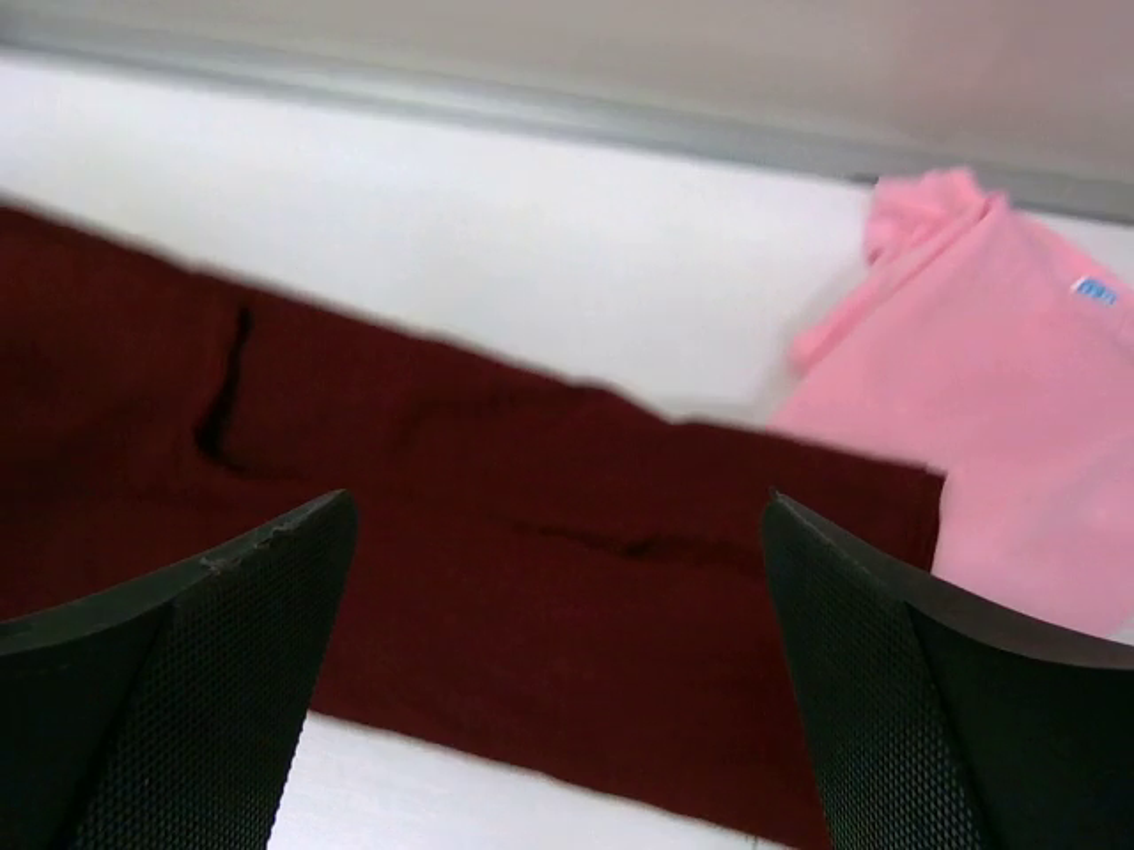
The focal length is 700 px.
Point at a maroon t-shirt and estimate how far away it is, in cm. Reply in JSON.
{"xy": [532, 585], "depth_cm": 35.1}
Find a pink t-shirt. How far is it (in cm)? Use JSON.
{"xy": [993, 425], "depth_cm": 34.9}
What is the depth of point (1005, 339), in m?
0.360
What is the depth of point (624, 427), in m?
0.364
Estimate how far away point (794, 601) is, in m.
0.127
